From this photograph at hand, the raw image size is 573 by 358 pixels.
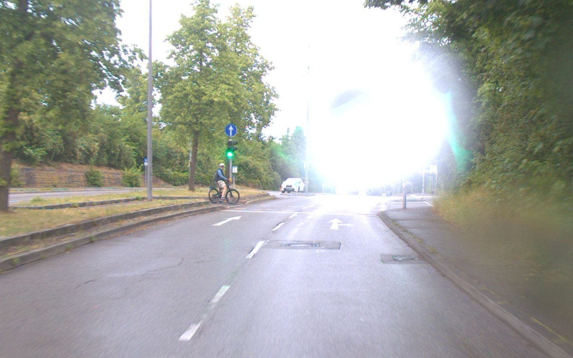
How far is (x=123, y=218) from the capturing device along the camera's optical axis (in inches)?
698

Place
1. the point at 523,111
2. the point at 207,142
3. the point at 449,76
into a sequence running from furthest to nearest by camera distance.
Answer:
the point at 207,142 → the point at 449,76 → the point at 523,111

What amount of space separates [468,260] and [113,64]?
943cm

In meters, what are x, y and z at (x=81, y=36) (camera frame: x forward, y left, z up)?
(14.29, 4.25, 2.82)

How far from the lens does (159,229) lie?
17.8m

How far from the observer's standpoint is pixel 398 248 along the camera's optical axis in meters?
14.1

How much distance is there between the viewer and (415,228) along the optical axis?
1748 centimetres

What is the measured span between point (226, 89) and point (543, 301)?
28181 millimetres

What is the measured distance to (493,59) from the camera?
724 inches

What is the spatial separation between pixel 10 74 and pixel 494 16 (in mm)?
10647

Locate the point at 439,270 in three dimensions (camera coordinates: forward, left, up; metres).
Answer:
(10.79, -2.42, -1.39)

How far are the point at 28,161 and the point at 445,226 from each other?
37.7m

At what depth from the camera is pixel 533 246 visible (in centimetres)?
1087

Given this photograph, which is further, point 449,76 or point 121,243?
point 449,76

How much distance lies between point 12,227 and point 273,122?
30.5 metres

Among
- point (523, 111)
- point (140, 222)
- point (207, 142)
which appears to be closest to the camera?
point (523, 111)

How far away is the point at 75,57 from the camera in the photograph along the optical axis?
1432 cm

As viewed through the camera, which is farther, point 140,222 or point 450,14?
point 140,222

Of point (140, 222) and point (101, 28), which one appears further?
point (140, 222)

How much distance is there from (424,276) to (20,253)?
6.21 meters

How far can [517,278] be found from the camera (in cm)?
888

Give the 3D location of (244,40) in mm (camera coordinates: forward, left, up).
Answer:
(43727, 2665, 8460)

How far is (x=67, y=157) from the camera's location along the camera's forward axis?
53.5 m
